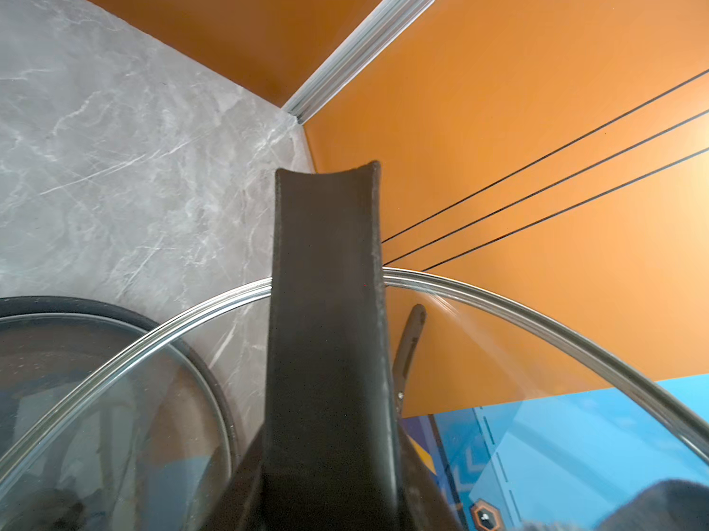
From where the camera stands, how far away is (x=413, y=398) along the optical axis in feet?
1.775

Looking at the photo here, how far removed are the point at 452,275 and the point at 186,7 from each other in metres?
0.560

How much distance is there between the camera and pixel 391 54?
0.588m

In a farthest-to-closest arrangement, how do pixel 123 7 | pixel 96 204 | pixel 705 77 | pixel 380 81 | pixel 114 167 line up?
pixel 380 81
pixel 123 7
pixel 705 77
pixel 114 167
pixel 96 204

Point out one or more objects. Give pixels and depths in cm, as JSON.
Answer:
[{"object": "raised lid", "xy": [526, 399], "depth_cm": 45.0}]

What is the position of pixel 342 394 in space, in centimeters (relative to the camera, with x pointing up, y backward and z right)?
(-2.8, -7.4, -0.3)

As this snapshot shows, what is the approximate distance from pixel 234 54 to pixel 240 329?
46.3 cm

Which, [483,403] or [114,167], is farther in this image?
[483,403]

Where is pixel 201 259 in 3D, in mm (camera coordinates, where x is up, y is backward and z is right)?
(7, -374, -187)

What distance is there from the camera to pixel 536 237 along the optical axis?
1.478ft

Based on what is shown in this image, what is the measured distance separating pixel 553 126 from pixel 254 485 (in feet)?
1.700

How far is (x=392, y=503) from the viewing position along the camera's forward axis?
67mm

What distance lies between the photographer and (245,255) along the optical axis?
429 millimetres

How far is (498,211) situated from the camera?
0.479 m

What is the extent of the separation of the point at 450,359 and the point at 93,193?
503mm

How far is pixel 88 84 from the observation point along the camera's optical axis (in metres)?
0.335

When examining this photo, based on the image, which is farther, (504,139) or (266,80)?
(266,80)

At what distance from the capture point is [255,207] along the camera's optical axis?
476 mm
